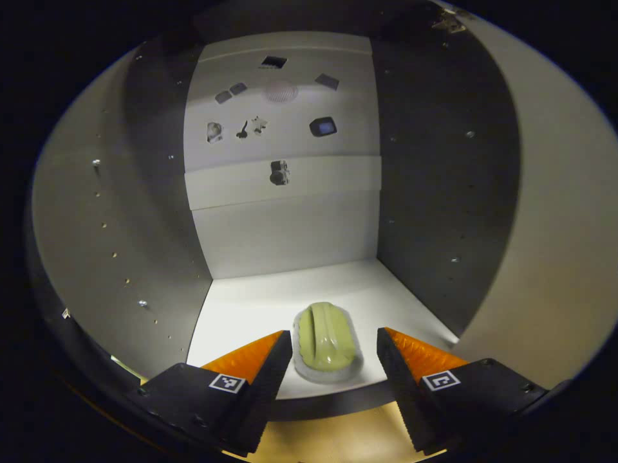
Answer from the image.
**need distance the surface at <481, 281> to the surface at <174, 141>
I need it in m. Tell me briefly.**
Estimated: 0.475 meters.

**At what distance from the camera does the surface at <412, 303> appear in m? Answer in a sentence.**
I'd estimate 0.274 meters.

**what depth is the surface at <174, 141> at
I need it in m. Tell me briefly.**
Around 0.256 meters.

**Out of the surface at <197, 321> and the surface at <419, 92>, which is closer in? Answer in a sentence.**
The surface at <419, 92> is in front.

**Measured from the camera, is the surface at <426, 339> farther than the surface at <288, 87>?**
no

